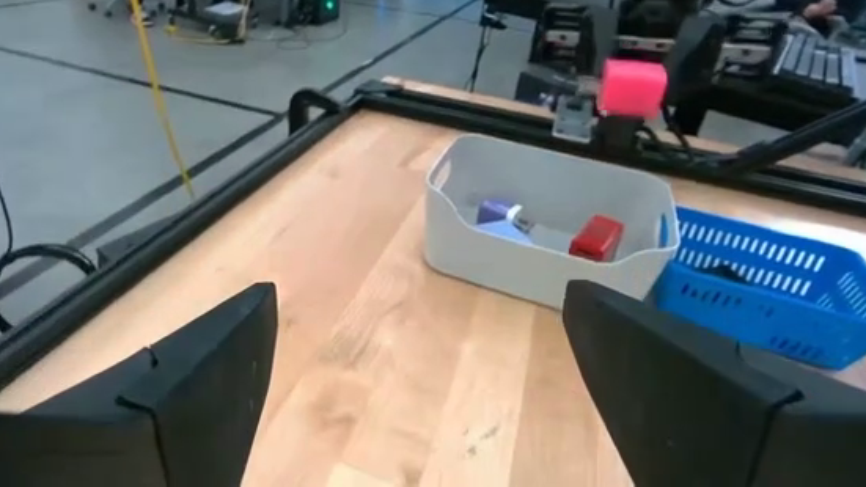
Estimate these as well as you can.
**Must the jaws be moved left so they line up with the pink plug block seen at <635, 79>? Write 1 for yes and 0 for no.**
0

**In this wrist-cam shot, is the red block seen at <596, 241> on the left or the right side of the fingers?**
right

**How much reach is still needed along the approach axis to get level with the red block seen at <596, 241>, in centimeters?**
29.6

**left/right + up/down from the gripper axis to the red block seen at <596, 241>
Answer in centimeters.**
right by 17.7, then down by 11.5

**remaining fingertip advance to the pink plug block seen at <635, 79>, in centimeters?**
27.1

